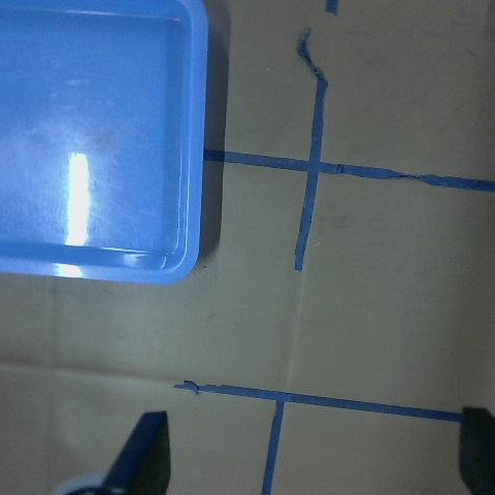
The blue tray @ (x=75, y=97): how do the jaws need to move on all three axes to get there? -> left: 19.8 cm; up: 16.4 cm; forward: 30.1 cm
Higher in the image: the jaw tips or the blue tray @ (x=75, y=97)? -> the blue tray @ (x=75, y=97)
